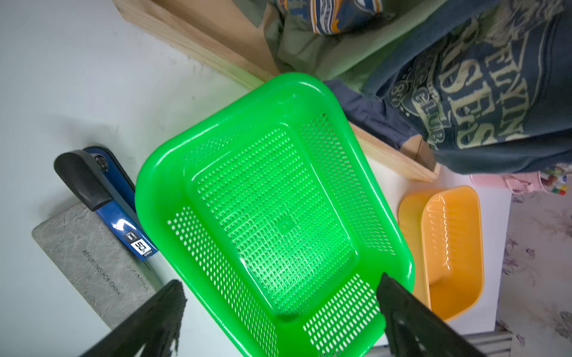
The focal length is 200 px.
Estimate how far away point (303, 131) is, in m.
0.331
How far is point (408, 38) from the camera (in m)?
0.158
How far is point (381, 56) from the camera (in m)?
0.192
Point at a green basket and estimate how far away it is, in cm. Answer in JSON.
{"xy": [267, 218], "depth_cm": 33.8}
